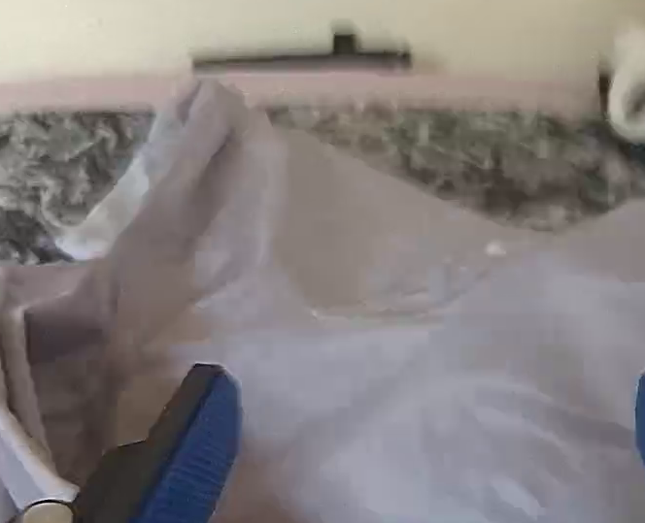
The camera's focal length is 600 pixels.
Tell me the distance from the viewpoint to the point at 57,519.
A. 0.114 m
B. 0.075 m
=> B. 0.075 m
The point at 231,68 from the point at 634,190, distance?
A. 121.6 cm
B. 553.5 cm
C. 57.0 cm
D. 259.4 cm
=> C. 57.0 cm
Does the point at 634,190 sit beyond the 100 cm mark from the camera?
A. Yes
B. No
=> B. No
